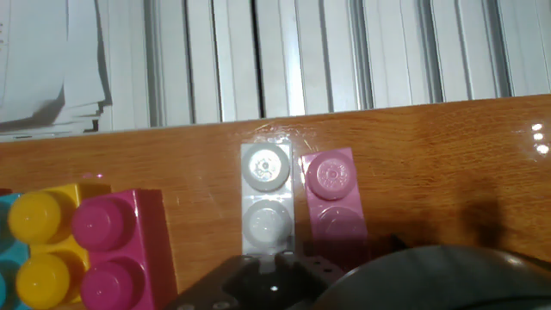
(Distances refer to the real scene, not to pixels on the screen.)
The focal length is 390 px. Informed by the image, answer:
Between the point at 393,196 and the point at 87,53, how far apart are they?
0.216 metres

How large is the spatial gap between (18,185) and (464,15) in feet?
1.020

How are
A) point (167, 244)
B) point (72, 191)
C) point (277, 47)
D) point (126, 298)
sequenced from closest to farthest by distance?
point (126, 298) < point (72, 191) < point (167, 244) < point (277, 47)

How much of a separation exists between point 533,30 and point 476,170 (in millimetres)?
103

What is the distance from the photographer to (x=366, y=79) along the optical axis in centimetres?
25.7

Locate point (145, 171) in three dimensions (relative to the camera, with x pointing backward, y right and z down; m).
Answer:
(-0.249, -0.087, 0.010)

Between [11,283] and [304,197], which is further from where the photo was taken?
[304,197]

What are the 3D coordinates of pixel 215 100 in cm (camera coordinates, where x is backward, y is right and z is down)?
(-25.7, -4.3, -3.7)

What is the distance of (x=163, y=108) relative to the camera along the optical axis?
256 millimetres

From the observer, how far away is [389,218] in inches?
9.62

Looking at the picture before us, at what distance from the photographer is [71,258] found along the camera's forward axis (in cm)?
20.0

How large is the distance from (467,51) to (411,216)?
0.115 metres

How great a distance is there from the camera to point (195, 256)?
0.243 m

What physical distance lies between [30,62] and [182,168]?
0.119 m

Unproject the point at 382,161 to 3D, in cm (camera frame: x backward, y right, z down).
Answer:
(-24.8, 6.5, 0.3)

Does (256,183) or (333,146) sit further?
(333,146)

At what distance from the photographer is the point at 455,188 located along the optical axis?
0.806 ft

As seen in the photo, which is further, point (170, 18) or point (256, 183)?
point (170, 18)

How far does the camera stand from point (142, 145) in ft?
0.823

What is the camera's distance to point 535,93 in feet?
0.835

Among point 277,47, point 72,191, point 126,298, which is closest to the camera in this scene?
point 126,298

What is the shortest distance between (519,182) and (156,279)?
226 millimetres

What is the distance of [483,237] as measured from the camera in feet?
0.796
